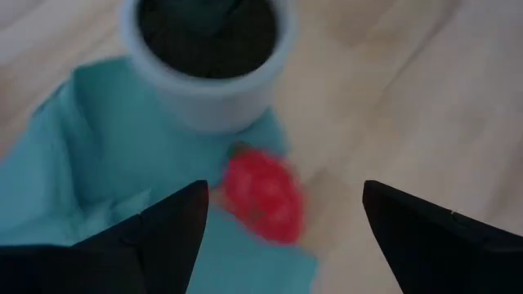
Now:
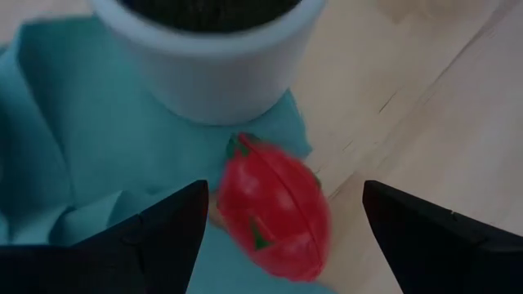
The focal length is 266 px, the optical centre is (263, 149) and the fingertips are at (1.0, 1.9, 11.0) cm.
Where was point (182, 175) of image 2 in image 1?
[192, 174]
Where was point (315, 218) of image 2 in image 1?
[294, 202]
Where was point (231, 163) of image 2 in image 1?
[230, 165]
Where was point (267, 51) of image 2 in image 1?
[251, 90]
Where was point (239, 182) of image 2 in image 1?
[237, 179]
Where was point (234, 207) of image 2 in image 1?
[235, 197]
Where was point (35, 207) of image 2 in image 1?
[87, 203]
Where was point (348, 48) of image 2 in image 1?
[314, 71]
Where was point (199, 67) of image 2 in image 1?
[206, 101]
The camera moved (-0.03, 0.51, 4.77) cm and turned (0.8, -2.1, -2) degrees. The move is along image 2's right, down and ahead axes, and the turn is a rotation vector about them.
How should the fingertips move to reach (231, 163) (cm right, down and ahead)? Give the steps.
Same point in image 1: (230, 165)
Lens distortion: small
Without the rotation = (230, 165) rotated by (-0.8, 2.1, 2) degrees = (239, 168)
Shift in x = 239 - 231 = 8 px, too small to triangulate
Depth: about 11.5 cm
Right of the camera = (x - centre x) * depth / focal length = (231 - 263) * 11.5 / 266 = -1.4 cm
Down from the camera = (y - centre y) * depth / focal length = (163 - 149) * 11.5 / 266 = 0.6 cm
From the fingertips = (right, down, depth) - fingertips = (-1.4, 0.6, 11.5) - (1.0, 1.9, 11.0) = (-2.4, -1.3, 0.5) cm
Would the fingertips close on that exact spot? maybe
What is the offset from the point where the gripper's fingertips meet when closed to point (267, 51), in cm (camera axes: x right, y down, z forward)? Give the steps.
Same point in image 1: (251, 90)
Lens distortion: small
Without the rotation = (251, 90) rotated by (-0.8, 2.1, 2) degrees = (263, 94)
Shift in y = 94 - 51 = 43 px
Pixels from centre = 94 - 149 = -55 px
Depth = (focal length * move down - pixels from centre * move ahead) / shift = (266 * 0.51 - (-55) * 4.77) / 43 = (135.66 - (-262.35)) / 43 = 398.01 / 43 = 9.3 cm
Right of the camera = (x - centre x) * depth / focal length = (267 - 263) * 9.3 / 266 = 0.1 cm
Down from the camera = (y - centre y) * depth / focal length = (51 - 149) * 9.3 / 266 = -3.4 cm
From the fingertips = (right, down, depth) - fingertips = (0.1, -3.4, 9.3) - (1.0, 1.9, 11.0) = (-0.9, -5.3, -1.7) cm
Would the fingertips close on that exact spot? no
